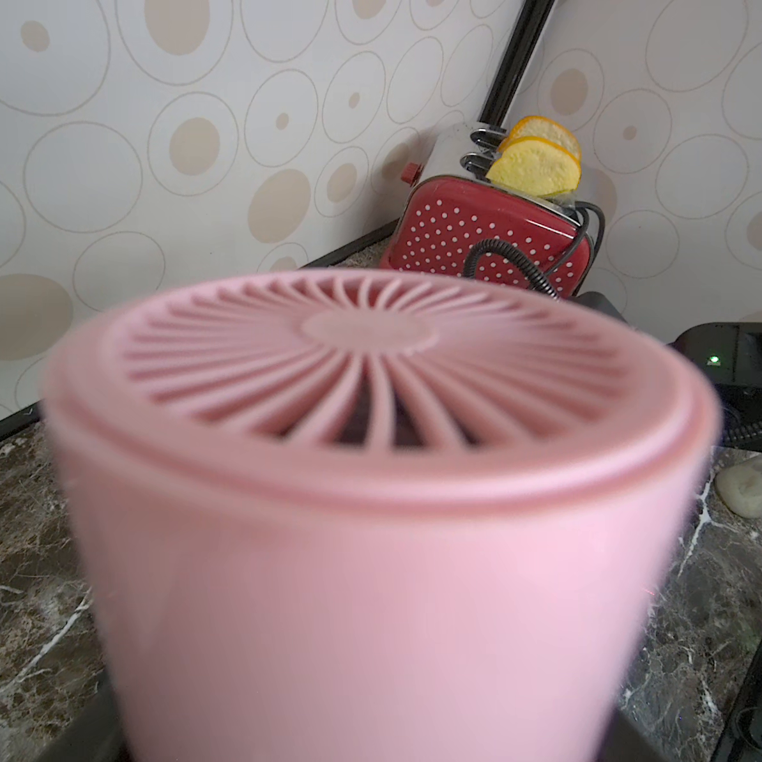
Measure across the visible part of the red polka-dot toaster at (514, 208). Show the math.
Actual size ≈ 21.5 cm
Opposite edges: (411, 192), (585, 219)
Size in pixels = √((585 - 411)² + (219 - 192)²) = 176 px
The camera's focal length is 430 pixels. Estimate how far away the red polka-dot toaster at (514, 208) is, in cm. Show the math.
Depth = focal length × actual size / size in pixels = 430 × 21.5 / 176 = 52.5 cm
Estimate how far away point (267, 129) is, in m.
0.495
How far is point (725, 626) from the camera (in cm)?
50.5
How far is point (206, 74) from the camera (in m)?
0.407
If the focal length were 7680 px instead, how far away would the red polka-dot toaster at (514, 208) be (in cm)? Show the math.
Depth = focal length × actual size / size in pixels = 7680 × 21.5 / 176 = 938.2 cm
